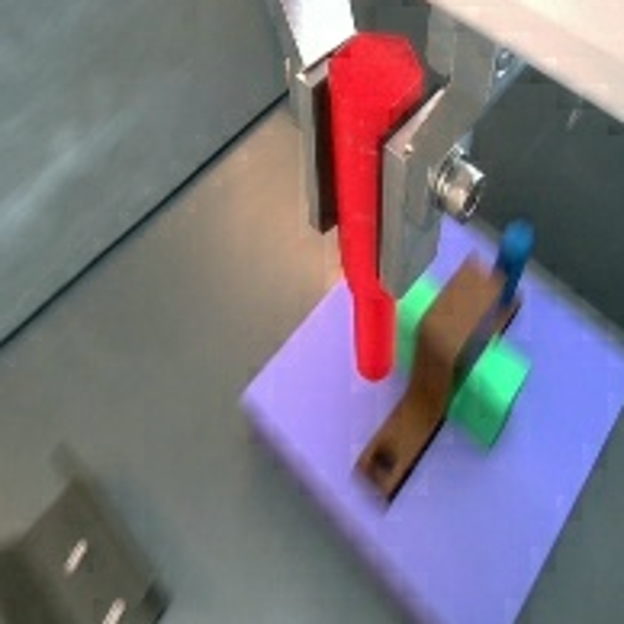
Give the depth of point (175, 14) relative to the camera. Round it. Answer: 57 cm.
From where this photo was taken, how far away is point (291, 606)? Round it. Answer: 38 cm.
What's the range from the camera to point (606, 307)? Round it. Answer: 46 cm.
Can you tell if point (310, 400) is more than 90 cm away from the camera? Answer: No.
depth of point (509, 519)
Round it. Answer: 34 cm.
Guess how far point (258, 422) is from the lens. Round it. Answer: 40 cm.
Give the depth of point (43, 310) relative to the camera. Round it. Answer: 51 cm.
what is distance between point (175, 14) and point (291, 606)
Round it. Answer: 48 cm.
